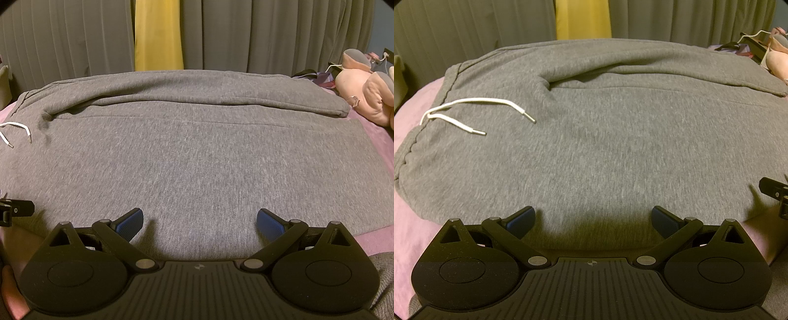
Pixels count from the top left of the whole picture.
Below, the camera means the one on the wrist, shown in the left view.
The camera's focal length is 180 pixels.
Question: Which has the larger distance to the camera, the yellow panel near (157, 34) or the spot at (182, 137)?
Answer: The yellow panel near (157, 34).

Question: The yellow panel near (157, 34) and the spot at (337, 105): distance?
Answer: About 100.1 cm.

Question: distance from camera to the spot at (136, 135)?
Answer: About 25.6 cm.

Question: Camera-to-spot at (337, 105) range?
Answer: About 32.4 cm.

Question: Calculate the distance from the spot at (182, 137) to the spot at (343, 155).
Answer: About 27.4 cm.

Question: Is the spot at (184, 204) or the spot at (343, 155) the nearer one?
Answer: The spot at (184, 204).

Question: Depth estimate for the spot at (230, 133), please.
Answer: About 26.7 cm.

Question: Using depth, how far is the spot at (230, 133) from the spot at (184, 204)?
Answer: About 13.5 cm.

